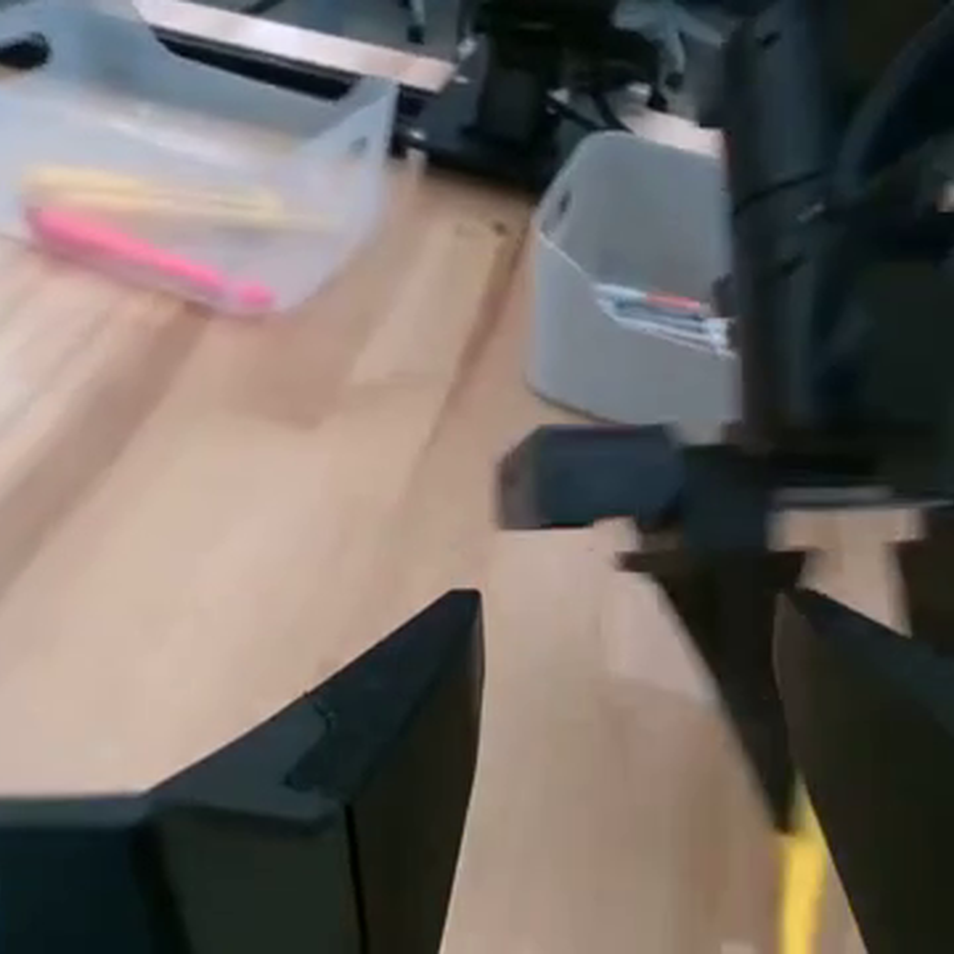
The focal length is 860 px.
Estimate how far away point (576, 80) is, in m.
0.55
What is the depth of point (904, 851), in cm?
7.5
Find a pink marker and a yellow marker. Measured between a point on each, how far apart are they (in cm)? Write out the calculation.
Pink marker: pixel (64, 229), depth: about 41.0 cm
Yellow marker: pixel (806, 891), depth: about 25.6 cm
Difference across the image: about 39.7 cm
Depth difference = 41.0 - 25.6 = 15.4 cm
Straight-line distance = sqrt(difference across the image^2 + depth difference^2) = sqrt(39.7^2 + 15.4^2) = 42.6 cm
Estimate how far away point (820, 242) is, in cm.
19.0
